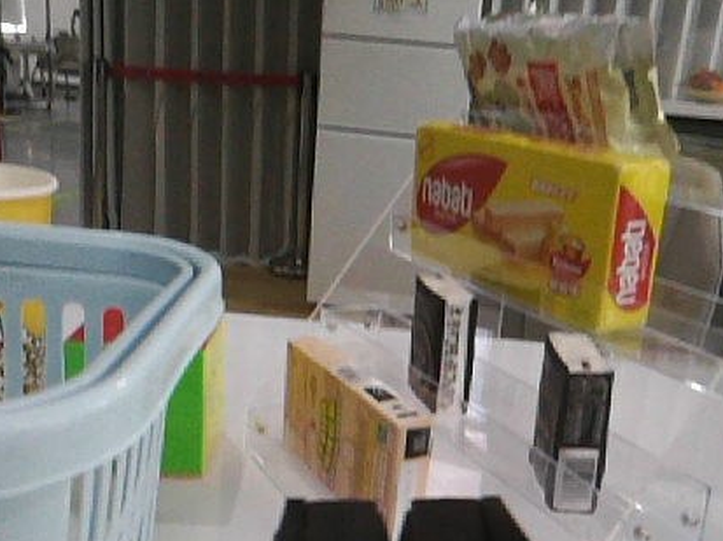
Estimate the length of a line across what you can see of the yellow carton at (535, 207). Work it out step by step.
Real size ≈ 9.5 cm
Edges: (520, 300), (546, 140)
Apparent size = √((546 − 520)² + (300 − 140)²) = 162 px
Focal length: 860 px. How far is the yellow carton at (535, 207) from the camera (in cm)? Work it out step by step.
Distance = focal length × real size / apparent size = 860 × 9.5 / 162 = 50.4 cm
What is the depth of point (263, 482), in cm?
58.1
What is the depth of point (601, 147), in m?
0.503
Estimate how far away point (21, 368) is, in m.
0.417
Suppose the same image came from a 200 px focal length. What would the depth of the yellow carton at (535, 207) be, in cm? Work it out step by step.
Distance = focal length × real size / apparent size = 200 × 9.5 / 162 = 11.7 cm
